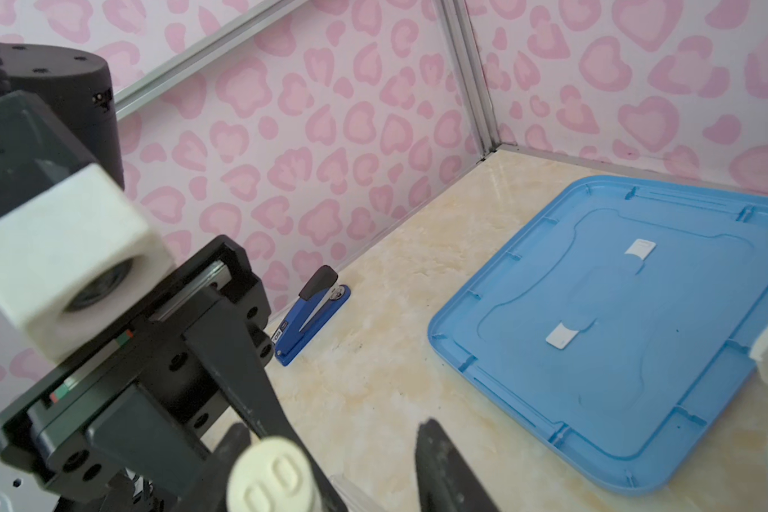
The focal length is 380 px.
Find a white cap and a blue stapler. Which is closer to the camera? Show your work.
White cap: pixel (271, 480), depth ~ 6.7 cm
Blue stapler: pixel (324, 294), depth ~ 59.0 cm
Comparison: 6.7 < 59.0
Closer to the camera: white cap
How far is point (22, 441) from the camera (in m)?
0.124
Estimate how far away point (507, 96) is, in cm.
69.1
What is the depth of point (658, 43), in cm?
44.1
